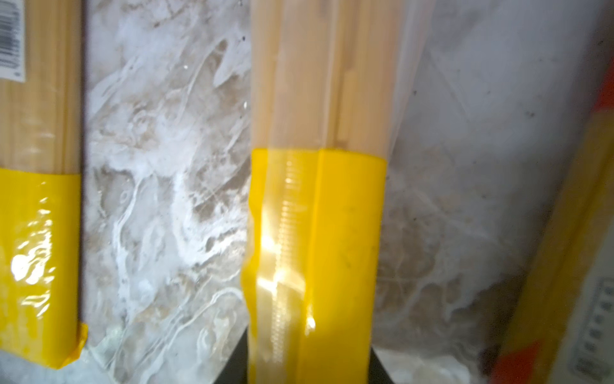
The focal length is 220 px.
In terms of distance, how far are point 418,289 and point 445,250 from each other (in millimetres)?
20

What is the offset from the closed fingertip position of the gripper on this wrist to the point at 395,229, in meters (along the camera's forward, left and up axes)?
(0.003, -0.043, 0.033)

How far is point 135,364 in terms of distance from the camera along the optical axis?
152 mm

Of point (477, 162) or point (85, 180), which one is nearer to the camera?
point (477, 162)

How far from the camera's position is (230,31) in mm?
107

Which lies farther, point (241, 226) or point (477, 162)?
point (241, 226)

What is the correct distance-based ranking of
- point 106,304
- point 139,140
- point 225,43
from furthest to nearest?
1. point 106,304
2. point 139,140
3. point 225,43

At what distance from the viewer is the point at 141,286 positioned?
0.14m

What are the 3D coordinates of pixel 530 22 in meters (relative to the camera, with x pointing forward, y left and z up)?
(0.078, -0.083, 0.057)

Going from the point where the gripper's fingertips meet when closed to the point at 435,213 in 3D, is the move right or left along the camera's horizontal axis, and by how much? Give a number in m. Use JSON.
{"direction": "right", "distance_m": 0.058}

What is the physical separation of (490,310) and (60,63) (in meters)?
0.25

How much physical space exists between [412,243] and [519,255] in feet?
0.13

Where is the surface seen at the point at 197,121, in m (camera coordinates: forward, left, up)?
(0.117, 0.057, 0.035)

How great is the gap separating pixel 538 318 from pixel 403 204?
0.183 feet

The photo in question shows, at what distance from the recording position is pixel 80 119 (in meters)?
0.14

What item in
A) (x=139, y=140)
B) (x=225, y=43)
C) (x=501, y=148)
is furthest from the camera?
(x=139, y=140)

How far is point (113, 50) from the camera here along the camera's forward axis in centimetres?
12.7

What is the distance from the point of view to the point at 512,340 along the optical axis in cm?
8.3

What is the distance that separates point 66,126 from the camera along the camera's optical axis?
130 millimetres

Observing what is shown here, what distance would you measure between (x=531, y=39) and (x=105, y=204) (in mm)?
230

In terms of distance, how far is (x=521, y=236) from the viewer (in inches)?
3.36

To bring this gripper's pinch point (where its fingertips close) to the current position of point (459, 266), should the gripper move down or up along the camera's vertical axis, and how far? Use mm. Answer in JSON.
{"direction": "up", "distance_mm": 20}

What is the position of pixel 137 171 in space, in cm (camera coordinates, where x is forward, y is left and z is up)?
(13.2, 10.0, 1.1)

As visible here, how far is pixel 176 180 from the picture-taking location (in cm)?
12.5

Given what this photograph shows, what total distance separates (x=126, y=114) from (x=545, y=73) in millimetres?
200

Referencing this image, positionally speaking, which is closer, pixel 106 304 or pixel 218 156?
pixel 218 156

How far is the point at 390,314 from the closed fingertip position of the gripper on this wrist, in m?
0.04
